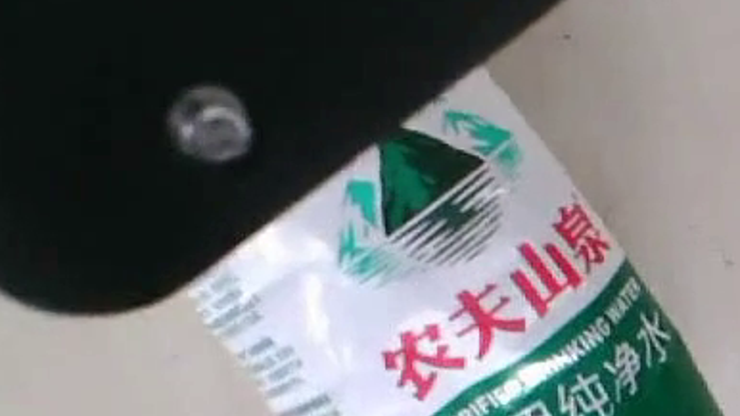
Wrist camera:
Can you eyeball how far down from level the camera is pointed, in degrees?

81 degrees.

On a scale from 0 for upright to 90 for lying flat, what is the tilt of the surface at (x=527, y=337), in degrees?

74 degrees.

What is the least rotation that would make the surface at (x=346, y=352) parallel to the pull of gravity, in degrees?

83 degrees.

